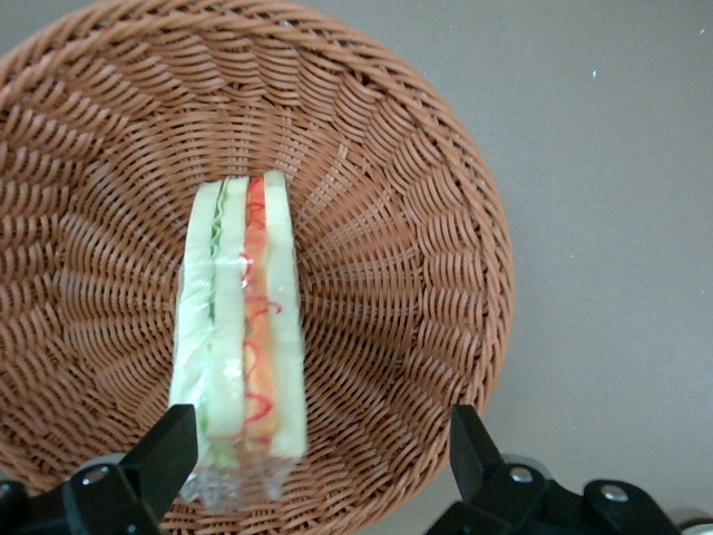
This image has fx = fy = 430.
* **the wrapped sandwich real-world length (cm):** 16.1
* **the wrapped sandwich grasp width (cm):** 5.5
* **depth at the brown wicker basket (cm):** 22.9
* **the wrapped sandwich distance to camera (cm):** 17.9
